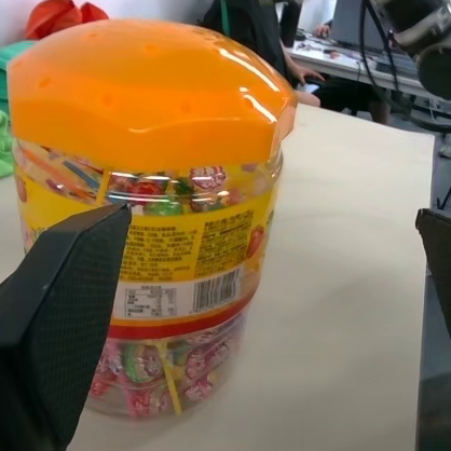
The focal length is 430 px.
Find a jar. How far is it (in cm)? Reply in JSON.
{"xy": [150, 150], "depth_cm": 15.3}
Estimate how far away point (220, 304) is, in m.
0.208
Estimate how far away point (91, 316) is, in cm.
7.6
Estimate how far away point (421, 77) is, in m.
0.429
